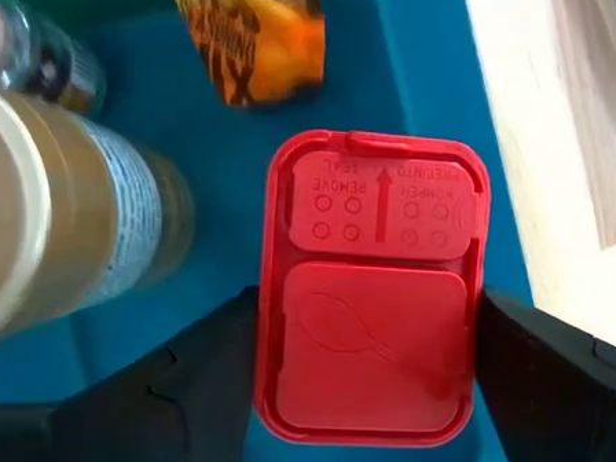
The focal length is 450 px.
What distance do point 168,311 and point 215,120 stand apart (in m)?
0.089

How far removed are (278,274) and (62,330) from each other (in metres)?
0.156

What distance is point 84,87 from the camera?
0.577 feet

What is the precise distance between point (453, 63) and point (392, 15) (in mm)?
35

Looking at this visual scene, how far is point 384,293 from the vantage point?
9.3cm

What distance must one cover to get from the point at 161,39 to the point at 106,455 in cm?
19.9

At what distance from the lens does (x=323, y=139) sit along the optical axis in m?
0.094

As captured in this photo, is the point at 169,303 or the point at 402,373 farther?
the point at 169,303

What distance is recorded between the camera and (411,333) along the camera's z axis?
93mm

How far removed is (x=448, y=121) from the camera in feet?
0.651

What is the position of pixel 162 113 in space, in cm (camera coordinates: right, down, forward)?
(-6.5, -5.3, 20.5)

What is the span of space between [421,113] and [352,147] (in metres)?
0.121

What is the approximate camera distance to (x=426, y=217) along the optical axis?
3.69 inches

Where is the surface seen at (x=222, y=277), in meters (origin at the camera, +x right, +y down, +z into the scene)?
(-0.039, 0.021, 0.205)

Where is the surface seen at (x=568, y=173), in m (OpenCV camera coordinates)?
(0.121, -0.027, 0.202)

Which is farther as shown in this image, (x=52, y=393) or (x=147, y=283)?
(x=52, y=393)

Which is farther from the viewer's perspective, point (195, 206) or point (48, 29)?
point (195, 206)

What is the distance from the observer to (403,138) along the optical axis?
94 millimetres

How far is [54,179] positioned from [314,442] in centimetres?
7.7

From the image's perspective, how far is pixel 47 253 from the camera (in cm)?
9.2

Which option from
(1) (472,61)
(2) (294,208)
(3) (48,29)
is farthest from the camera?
(1) (472,61)

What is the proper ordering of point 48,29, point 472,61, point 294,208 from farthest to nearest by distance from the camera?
point 472,61, point 48,29, point 294,208

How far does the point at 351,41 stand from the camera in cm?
20.2
